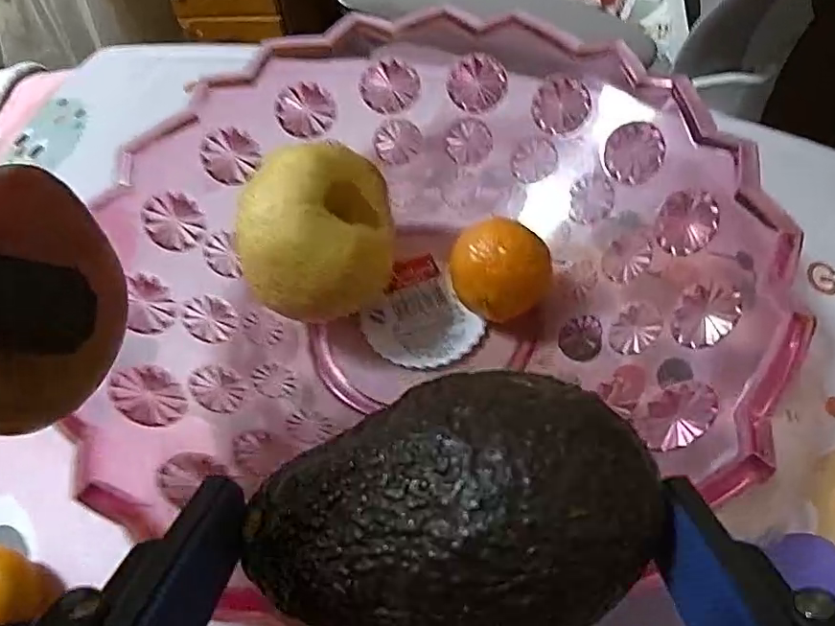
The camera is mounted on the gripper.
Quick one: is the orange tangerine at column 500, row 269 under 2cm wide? no
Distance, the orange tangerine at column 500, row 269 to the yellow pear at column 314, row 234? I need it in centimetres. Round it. 7
